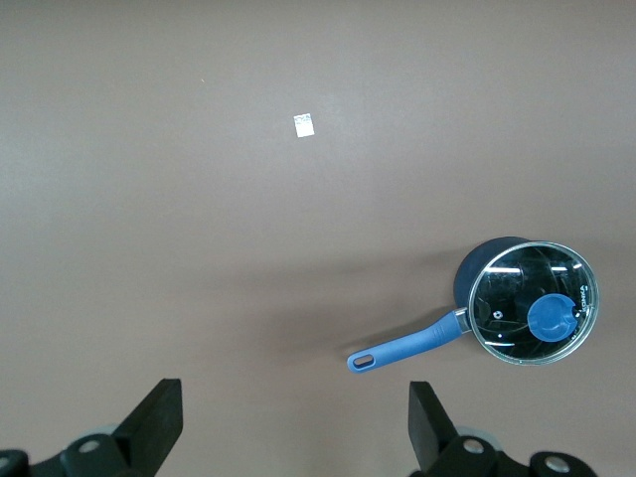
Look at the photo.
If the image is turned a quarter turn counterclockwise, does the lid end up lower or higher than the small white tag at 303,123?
higher

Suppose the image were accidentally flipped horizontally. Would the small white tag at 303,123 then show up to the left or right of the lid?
right

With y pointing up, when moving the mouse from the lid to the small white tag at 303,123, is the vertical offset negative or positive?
positive

